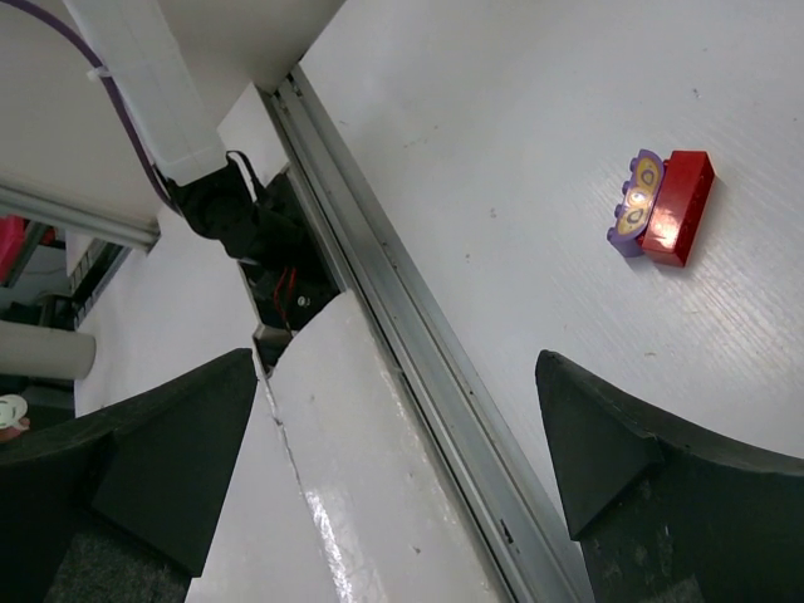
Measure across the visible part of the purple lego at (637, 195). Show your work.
Actual size ≈ 6.5 cm
Edges: (622, 254), (649, 151)
Size in pixels = sqrt((649 - 622)^2 + (254 - 151)^2) = 106 px
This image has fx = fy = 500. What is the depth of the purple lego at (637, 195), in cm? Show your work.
Distance = focal length * actual size / size in pixels = 500 * 6.5 / 106 = 30.7 cm
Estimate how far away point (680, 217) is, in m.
0.284
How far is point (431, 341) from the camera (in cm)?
41.7
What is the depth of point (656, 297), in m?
0.311
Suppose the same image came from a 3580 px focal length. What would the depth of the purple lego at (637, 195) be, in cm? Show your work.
Distance = focal length * actual size / size in pixels = 3580 * 6.5 / 106 = 219.5 cm
